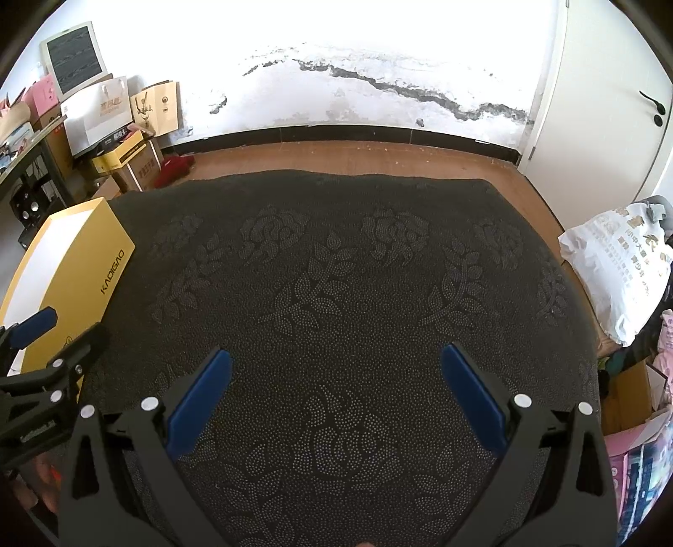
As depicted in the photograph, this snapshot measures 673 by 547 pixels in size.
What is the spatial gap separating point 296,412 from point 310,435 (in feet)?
0.076

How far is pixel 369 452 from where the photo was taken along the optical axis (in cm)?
17.7

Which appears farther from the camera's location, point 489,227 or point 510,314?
point 489,227

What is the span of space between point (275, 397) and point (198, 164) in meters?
1.584

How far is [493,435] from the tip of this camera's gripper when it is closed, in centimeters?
8.6

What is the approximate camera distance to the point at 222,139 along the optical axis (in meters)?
1.350

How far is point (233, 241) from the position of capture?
31.6 cm

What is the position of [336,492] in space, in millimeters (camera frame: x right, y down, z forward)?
(-1, 175, 155)

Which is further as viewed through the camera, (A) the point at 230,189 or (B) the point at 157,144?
(B) the point at 157,144

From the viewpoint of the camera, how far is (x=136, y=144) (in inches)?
36.37

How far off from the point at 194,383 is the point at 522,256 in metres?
0.394

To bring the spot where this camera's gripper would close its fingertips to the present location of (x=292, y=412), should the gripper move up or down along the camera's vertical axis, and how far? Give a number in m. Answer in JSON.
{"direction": "down", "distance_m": 0.081}

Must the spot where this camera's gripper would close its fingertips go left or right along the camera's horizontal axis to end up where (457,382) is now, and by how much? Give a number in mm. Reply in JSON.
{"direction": "right", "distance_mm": 47}

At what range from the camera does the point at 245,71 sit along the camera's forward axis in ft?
3.336

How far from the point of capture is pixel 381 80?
1.085m

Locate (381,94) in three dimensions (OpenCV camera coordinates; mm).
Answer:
(239, -1003, 1157)

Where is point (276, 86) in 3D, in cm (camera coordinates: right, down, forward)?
(-33.7, -104.9, 111.1)

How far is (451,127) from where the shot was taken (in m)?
1.264

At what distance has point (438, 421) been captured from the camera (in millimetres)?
190

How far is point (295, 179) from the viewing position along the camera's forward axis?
1.297 ft

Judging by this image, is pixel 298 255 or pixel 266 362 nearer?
pixel 266 362

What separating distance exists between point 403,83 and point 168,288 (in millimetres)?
1462

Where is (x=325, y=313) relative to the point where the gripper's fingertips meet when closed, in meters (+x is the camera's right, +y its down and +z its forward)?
(-0.014, 0.001, 0.128)

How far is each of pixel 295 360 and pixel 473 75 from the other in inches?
64.41

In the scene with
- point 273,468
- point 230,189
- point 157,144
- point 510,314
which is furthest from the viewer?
point 157,144

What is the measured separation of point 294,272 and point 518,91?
1.741 metres

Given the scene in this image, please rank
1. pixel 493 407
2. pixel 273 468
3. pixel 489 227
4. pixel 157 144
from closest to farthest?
pixel 493 407
pixel 273 468
pixel 489 227
pixel 157 144
